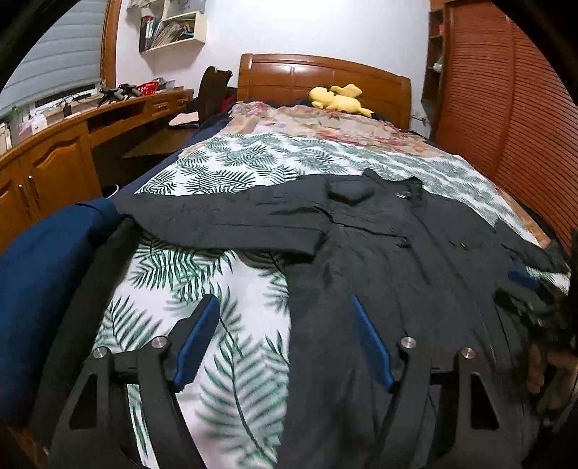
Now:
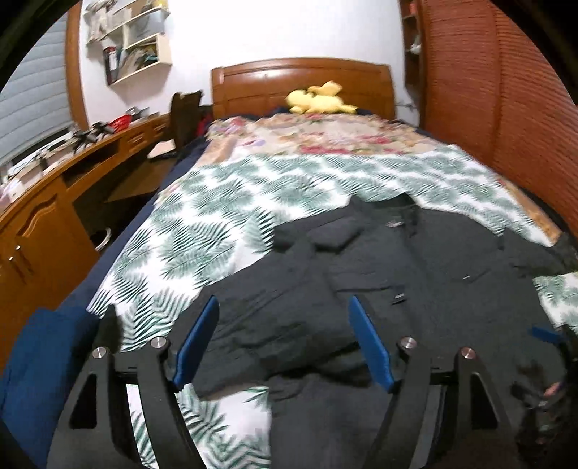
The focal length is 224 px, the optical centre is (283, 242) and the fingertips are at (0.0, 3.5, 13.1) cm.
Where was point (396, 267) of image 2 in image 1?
[401, 222]
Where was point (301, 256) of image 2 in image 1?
[319, 198]
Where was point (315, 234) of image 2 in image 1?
[332, 186]
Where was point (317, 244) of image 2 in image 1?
[333, 193]
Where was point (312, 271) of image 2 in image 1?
[327, 209]
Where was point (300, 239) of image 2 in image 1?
[319, 187]
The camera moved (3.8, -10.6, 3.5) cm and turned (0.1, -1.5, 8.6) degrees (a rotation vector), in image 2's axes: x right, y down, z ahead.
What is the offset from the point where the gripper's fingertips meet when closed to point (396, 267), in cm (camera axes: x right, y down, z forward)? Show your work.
Same point in image 1: (401, 222)
Lens distortion: too large to triangulate
Depth ≈ 31.3 cm
Right of the camera ≈ 17.5 cm
Down from the camera ≈ 3.9 cm
Offset = (right, down, depth) − fingertips = (17.5, 3.9, 31.3) − (0.0, 3.5, 13.1) = (17.5, 0.4, 18.2) cm
If I closed now, would that point be between the fingertips? no
